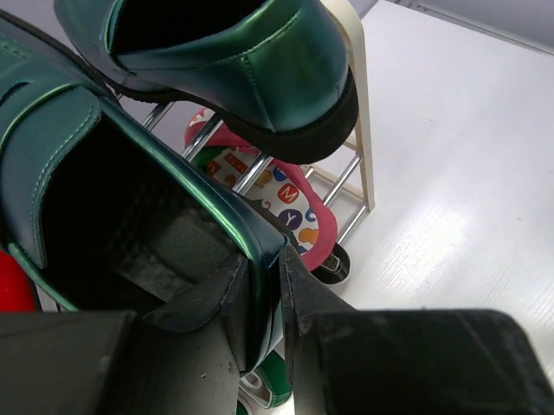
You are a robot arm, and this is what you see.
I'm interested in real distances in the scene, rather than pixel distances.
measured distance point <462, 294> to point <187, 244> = 17.8 inches
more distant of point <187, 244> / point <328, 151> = point <328, 151>
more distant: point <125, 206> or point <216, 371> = point <125, 206>
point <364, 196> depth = 20.6 inches
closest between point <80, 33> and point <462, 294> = point <80, 33>
